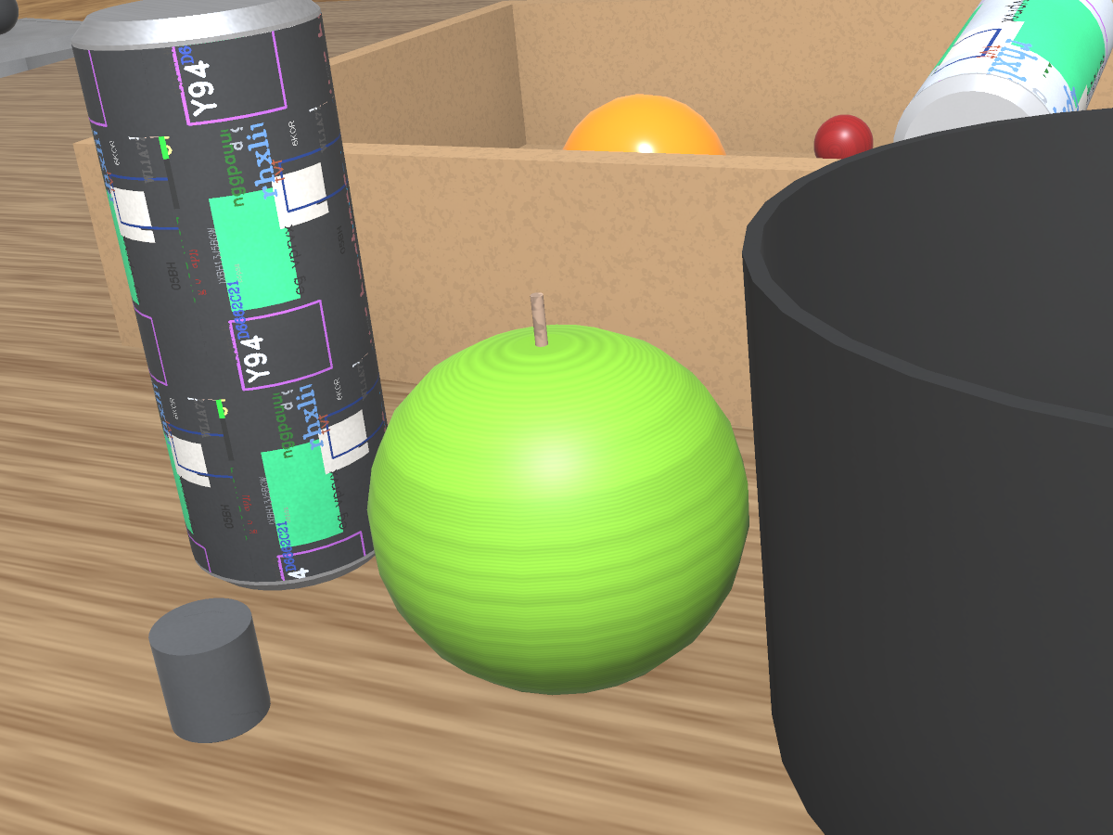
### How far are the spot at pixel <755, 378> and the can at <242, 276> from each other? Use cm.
About 12.1 cm, straight-line.

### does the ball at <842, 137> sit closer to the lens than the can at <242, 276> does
no

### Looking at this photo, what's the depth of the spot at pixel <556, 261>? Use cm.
Its depth is about 38.8 cm.

